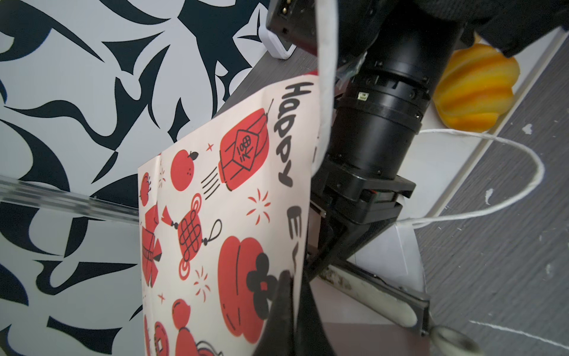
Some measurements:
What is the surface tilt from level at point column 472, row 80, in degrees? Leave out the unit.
34
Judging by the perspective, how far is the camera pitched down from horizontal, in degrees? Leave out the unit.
50
